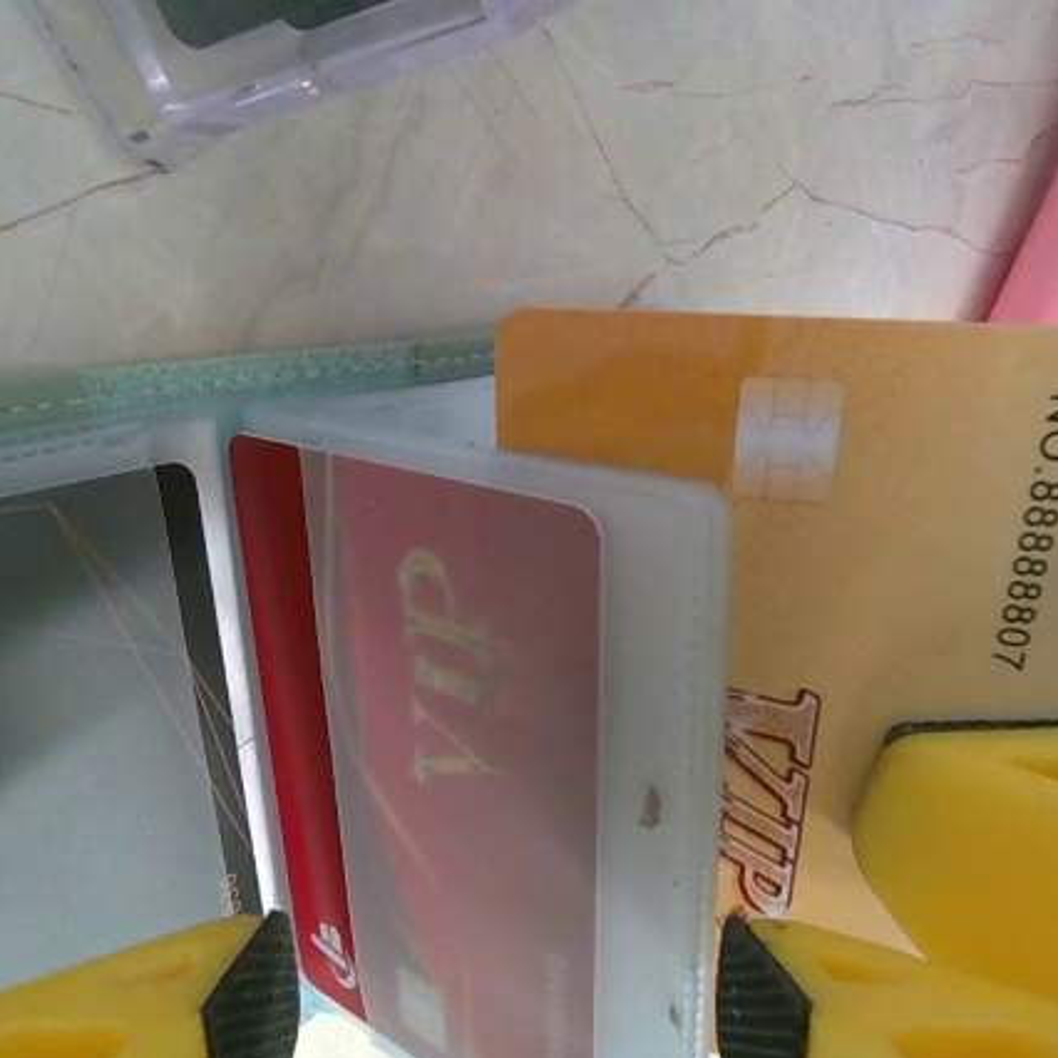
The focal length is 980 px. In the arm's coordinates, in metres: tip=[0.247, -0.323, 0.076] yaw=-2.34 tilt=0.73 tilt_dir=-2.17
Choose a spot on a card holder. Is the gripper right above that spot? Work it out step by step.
Card holder: at (21, 738)
Where the gripper would land: (276, 789)
Offset right in the picture ~ -0.026 m
Offset up in the picture ~ 0.012 m
Picture right, in the arm's axes = (cos(yaw), sin(yaw)) = (cos(-2.34), sin(-2.34)) = (-0.696, -0.718)
Picture up, in the arm's axes = (-sin(yaw), cos(yaw)) = (0.718, -0.696)
Move = offset right * picture right + offset up * picture up = -0.026 * (-0.696, -0.718) + 0.012 * (0.718, -0.696) = (0.027, 0.010) m
Goal = tip + move = (0.247, -0.323) + (0.027, 0.010) = (0.274, -0.313) m
Length of the move = sqrt(0.027**2 + 0.010**2) = 0.029 m
Lined up (within 0.02 m)? 0.029 >= 0.02, so no
